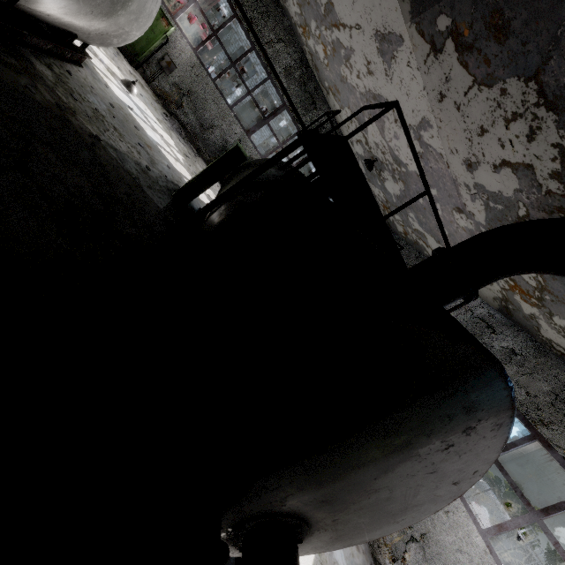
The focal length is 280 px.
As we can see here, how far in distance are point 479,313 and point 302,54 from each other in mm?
13704

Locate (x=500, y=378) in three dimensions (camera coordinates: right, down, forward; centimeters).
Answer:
(166, 73, 216)

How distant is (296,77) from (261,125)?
269cm

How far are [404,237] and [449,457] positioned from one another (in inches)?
565

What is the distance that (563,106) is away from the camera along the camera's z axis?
13.1ft

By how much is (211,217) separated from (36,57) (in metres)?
5.46

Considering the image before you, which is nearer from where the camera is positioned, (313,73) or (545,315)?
(545,315)

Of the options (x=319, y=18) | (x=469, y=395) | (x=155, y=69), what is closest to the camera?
(x=469, y=395)

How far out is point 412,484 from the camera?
2.85m

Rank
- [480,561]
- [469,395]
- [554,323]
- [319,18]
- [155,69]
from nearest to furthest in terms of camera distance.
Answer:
[469,395] < [480,561] < [554,323] < [319,18] < [155,69]

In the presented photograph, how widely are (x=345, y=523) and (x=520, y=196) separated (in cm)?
663

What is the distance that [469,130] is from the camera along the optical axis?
6.05 m

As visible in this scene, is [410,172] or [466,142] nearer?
[466,142]

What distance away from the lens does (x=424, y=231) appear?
12148mm

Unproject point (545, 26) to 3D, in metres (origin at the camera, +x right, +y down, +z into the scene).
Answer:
(3.40, -3.31, 3.66)

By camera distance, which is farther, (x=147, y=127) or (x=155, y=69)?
(x=155, y=69)

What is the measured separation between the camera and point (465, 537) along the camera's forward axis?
6.45m

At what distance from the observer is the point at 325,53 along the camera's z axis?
35.9ft

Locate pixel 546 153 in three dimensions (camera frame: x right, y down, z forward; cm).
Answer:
(437, -214, 468)

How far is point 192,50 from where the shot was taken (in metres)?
12.8

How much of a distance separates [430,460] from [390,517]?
3.70 feet

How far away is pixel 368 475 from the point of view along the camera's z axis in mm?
2676

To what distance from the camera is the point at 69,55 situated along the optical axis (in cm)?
713
